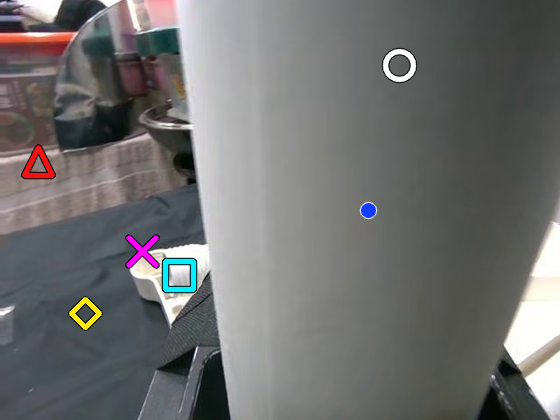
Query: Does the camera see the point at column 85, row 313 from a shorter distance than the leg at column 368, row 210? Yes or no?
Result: No.
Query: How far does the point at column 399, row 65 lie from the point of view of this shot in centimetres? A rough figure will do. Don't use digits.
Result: Four centimetres.
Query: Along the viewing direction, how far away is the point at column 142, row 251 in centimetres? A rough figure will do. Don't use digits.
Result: Forty-seven centimetres.
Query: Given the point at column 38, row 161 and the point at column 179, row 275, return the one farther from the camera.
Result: The point at column 38, row 161.
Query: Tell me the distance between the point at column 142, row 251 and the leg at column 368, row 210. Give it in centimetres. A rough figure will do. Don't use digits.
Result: Forty-seven centimetres.
